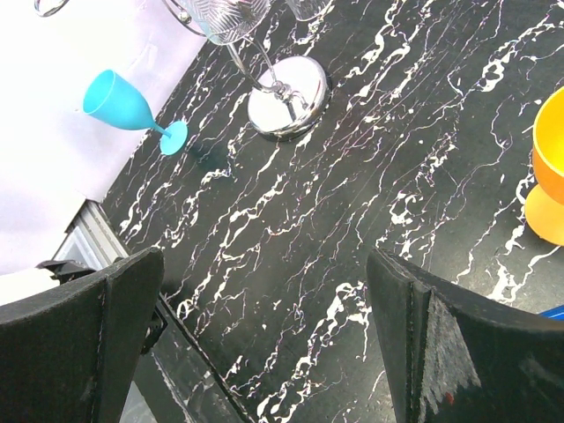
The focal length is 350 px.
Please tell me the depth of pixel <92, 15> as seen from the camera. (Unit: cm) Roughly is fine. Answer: 62 centimetres
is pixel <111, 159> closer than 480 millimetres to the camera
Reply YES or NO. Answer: NO
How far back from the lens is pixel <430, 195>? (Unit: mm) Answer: 409 millimetres
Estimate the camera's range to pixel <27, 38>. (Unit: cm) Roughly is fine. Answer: 58 centimetres
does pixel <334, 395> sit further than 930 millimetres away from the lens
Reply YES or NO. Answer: NO
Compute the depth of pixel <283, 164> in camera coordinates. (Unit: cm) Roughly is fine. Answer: 54 centimetres
